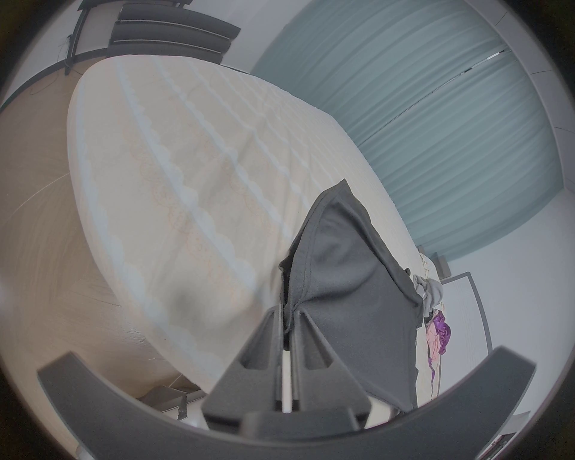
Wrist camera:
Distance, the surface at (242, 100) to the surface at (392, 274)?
about 55.4 cm
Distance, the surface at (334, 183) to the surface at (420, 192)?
about 152.9 cm
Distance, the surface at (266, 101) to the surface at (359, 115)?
about 137.4 cm
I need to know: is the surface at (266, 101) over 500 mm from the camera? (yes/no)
no
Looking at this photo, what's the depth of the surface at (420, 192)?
about 123.0 cm
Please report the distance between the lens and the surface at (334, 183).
about 35.8 cm
